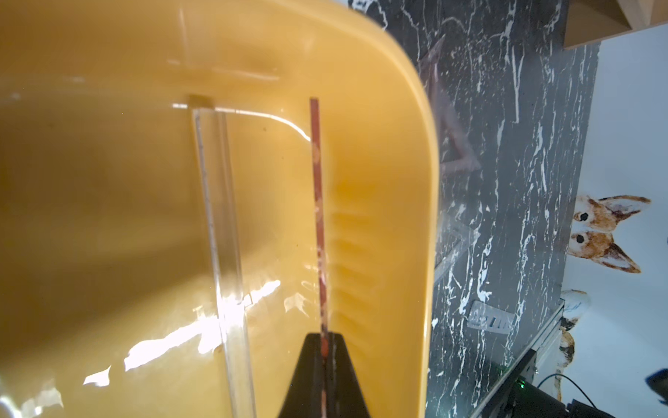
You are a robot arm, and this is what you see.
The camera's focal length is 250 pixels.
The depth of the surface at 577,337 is 60 centimetres.
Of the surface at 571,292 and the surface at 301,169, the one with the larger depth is the surface at 571,292.
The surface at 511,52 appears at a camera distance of 27 centimetres.
